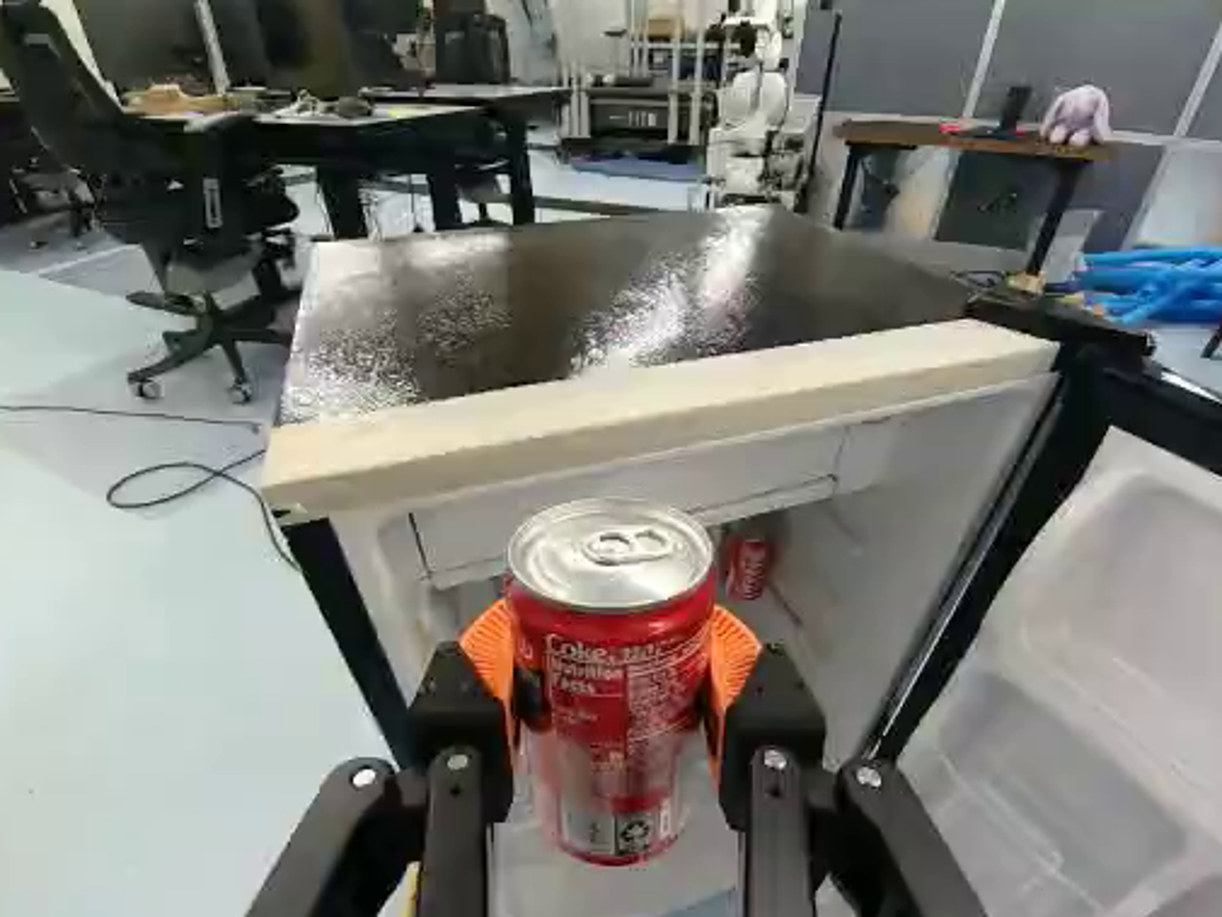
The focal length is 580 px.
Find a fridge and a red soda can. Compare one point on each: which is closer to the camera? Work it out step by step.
Fridge: pixel (666, 419), depth ≈ 27.7 cm
Red soda can: pixel (608, 712), depth ≈ 15.3 cm
Depths: 15.3 < 27.7
Closer to the camera: red soda can
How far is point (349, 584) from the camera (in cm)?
27.7
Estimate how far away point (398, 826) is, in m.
0.118
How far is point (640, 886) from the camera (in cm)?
76.9
